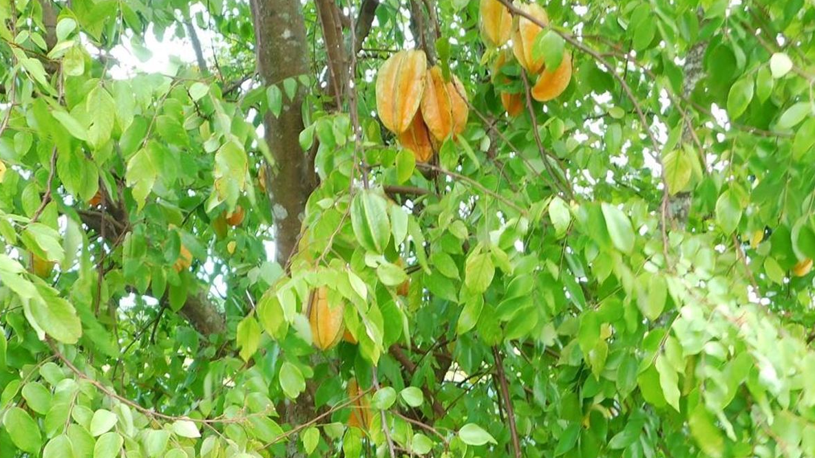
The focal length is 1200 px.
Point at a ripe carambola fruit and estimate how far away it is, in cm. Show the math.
Location: (400, 89)
Edges: (390, 130), (411, 49)
Apparent size = √((411 - 390)² + (130 - 49)²) = 84 px
Physical size ≈ 10.6 cm
Distance from the camera = focal length · physical size / apparent size = 1200 · 10.6 / 84 = 151.4 cm
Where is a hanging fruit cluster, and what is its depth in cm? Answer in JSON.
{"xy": [522, 44], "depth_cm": 151.9}
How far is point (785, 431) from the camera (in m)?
1.209
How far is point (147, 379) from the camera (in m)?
1.985
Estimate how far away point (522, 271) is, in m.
1.265
